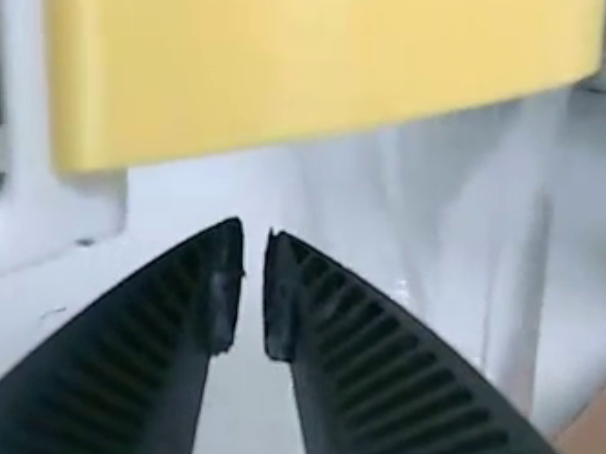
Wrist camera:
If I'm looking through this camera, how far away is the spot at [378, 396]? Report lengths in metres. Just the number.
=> 0.103
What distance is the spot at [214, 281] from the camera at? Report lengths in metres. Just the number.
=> 0.125
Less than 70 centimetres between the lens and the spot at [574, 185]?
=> Yes
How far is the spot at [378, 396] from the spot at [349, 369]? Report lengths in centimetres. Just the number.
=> 0.7
